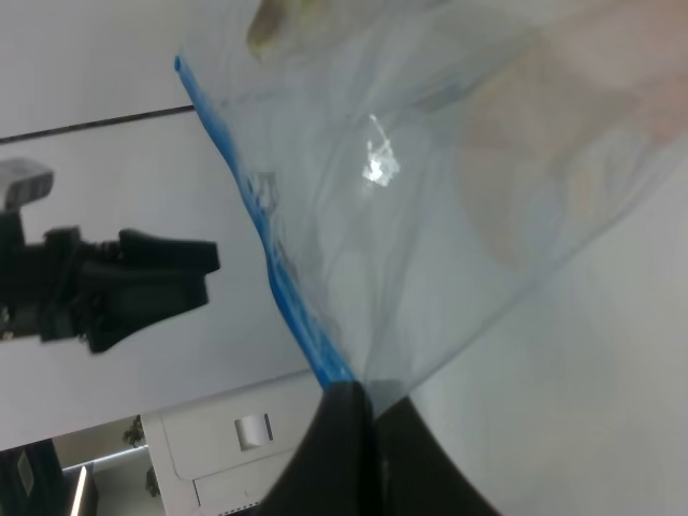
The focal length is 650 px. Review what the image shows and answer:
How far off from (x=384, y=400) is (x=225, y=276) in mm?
697

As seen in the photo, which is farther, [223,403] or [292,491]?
[223,403]

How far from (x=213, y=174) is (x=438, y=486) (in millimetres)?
702

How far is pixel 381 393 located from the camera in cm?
10.9

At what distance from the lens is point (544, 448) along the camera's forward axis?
0.332m

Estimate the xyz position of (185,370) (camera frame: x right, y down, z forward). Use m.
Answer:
(-0.194, 0.134, 0.808)

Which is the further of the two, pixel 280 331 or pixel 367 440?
pixel 280 331

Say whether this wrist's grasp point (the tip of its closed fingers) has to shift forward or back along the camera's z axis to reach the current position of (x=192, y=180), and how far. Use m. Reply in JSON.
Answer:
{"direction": "forward", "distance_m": 0.629}

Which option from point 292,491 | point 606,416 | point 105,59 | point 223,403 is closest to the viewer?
point 292,491

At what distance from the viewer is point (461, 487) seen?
0.270ft

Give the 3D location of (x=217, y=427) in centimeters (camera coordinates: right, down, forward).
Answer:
(-23.7, 31.6, 124.5)

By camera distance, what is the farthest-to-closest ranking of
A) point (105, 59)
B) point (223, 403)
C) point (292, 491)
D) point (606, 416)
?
point (223, 403), point (105, 59), point (606, 416), point (292, 491)

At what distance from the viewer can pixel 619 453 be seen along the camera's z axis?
27.0 cm

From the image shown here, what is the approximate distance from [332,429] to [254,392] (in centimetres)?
117.8

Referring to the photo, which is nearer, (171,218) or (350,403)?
(350,403)

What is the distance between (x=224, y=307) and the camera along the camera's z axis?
2.617 ft

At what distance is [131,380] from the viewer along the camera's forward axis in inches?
31.25

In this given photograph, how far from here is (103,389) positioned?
789 mm

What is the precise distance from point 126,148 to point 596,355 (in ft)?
1.931

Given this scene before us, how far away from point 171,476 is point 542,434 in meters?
1.067

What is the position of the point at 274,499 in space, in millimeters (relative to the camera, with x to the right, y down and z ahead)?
(-8, 29, 80)

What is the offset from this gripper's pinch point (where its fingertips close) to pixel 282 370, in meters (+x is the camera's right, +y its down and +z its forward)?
(-0.082, 0.110, 0.722)

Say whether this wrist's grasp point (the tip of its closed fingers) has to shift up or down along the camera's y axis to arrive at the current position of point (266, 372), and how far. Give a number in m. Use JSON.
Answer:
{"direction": "down", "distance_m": 0.111}

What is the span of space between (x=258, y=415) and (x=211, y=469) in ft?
0.460

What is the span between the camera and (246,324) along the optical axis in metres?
0.811

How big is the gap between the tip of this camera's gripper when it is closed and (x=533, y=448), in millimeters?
250

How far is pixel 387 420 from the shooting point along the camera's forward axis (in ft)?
0.324
